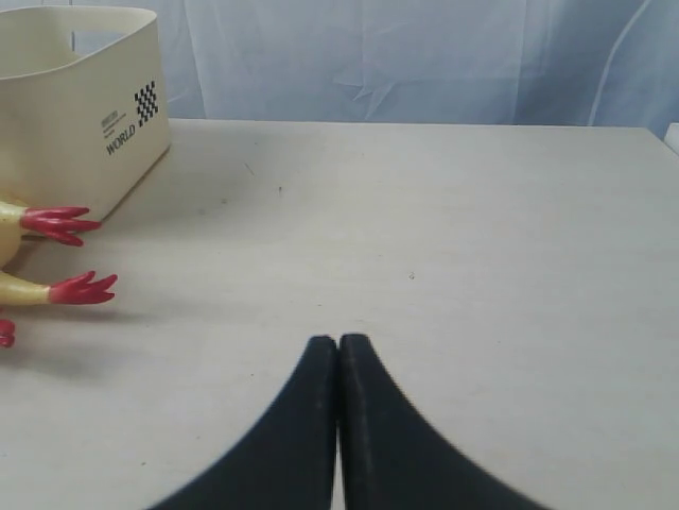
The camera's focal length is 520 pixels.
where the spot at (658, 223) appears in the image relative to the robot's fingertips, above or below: above
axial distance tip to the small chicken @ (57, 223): 8.6 inches
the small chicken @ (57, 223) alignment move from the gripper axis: 7.0 inches to the left; 1.5 inches down
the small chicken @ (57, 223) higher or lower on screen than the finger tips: higher
